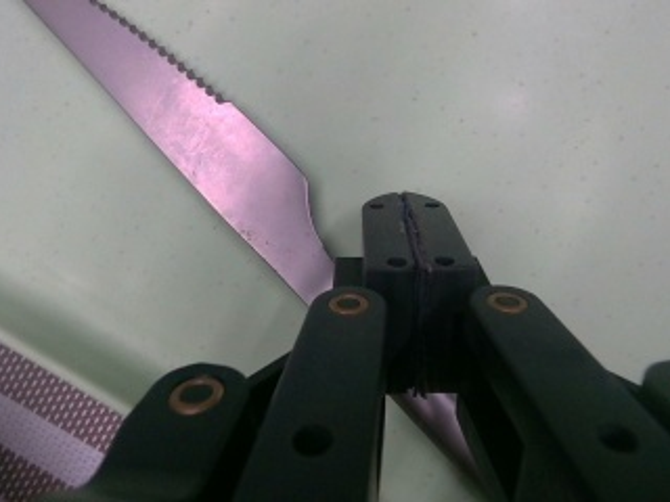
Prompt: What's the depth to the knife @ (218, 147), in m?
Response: 0.116m from the camera.

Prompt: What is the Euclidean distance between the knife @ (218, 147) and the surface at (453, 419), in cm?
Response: I'd say 8.5cm.

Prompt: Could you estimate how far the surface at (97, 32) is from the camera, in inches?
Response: That's 4.7in.

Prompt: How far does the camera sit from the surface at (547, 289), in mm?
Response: Depth: 107mm.

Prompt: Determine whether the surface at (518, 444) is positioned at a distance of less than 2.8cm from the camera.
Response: no

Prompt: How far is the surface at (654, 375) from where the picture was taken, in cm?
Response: Roughly 5.8cm from the viewpoint.

